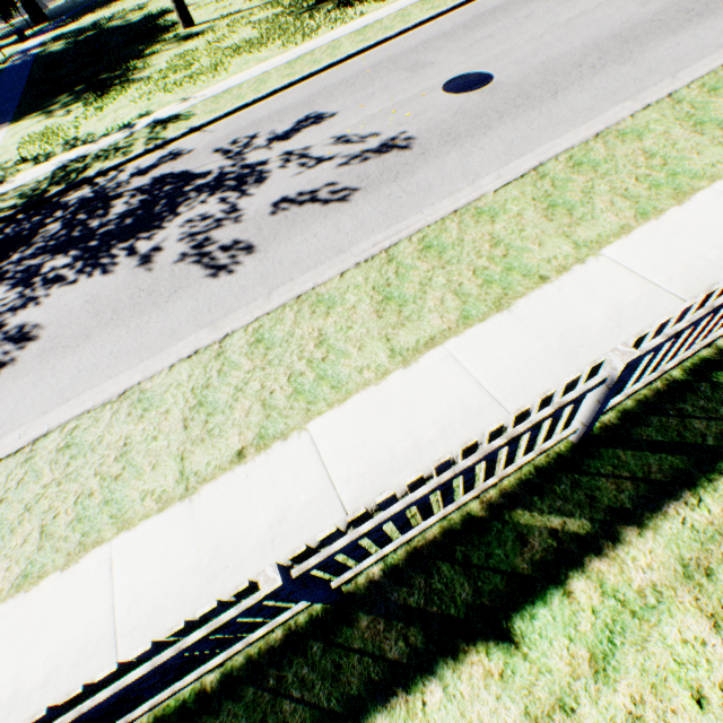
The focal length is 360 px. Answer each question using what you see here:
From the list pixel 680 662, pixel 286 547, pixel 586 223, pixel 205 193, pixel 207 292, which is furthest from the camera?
pixel 205 193

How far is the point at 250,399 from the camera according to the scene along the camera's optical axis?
4.27 m

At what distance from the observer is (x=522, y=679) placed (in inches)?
97.0

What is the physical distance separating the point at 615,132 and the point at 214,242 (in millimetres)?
6926

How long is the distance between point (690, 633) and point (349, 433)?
9.41 ft

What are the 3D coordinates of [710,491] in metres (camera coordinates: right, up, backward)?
(2.72, -1.02, -2.82)

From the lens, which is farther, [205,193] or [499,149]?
[205,193]

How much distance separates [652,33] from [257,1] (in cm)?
2410

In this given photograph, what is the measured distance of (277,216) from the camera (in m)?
6.75

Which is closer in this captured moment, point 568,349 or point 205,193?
point 568,349

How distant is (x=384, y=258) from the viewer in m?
5.18

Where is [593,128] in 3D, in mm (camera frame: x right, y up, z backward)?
(3886, 3905, -6051)

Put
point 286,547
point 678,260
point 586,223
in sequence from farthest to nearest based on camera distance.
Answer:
1. point 586,223
2. point 678,260
3. point 286,547

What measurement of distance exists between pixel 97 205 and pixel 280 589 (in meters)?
10.8

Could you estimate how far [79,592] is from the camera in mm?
3418

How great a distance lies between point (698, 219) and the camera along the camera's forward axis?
168 inches

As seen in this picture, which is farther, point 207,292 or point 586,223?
point 207,292

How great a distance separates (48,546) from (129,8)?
2296 inches

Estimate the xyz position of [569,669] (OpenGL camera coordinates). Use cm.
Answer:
(141, -208, -244)

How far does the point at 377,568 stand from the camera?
304 cm

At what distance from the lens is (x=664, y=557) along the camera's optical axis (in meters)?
2.66

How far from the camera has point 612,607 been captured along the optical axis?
257cm

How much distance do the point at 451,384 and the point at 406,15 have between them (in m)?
14.6
